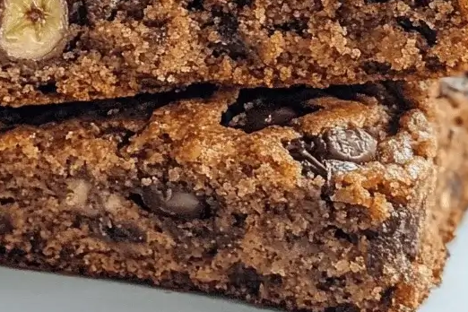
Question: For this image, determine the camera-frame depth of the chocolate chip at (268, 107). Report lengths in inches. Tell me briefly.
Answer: Depth: 7.7 inches.

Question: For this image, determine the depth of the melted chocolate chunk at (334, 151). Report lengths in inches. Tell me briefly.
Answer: Depth: 7.4 inches.

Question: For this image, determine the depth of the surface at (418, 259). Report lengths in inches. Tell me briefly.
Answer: Depth: 7.4 inches.

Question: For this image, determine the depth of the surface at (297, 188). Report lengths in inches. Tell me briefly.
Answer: Depth: 7.4 inches.

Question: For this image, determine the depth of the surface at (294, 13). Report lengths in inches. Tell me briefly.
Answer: Depth: 7.6 inches.

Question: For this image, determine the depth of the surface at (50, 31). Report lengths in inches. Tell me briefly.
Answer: Depth: 7.6 inches.

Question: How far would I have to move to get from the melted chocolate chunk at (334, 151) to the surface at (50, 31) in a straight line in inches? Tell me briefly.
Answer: My estimate is 1.2 inches.

